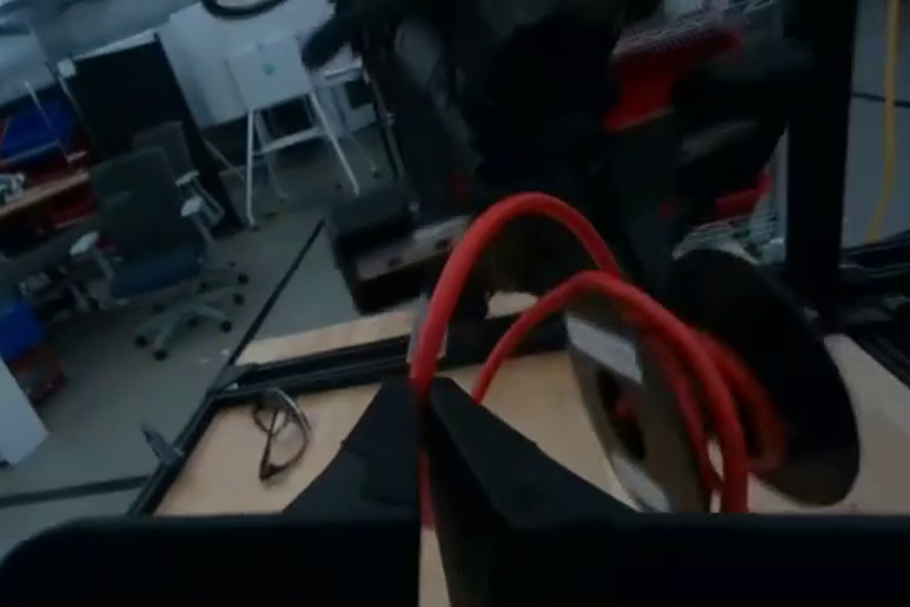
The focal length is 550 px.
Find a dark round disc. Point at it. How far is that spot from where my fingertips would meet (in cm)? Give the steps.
Where the fingertips would meet: at (433, 403), depth ≈ 11.0 cm
Dark round disc: at (725, 295), depth ≈ 14.0 cm
Forward = object depth - fingertip depth = 14.0 - 11.0 = 3.0 cm
Right of the fingertips ≈ 7.9 cm
Down from the fingertips ≈ -2.2 cm
Straight-line distance = sqrt(forward^2 + right^2 + down^2) = sqrt(3.0^2 + 7.9^2 + (-2.2)^2) = 8.7 cm
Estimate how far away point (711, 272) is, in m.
0.145
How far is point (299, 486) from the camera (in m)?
0.560
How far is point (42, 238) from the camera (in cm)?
342.4
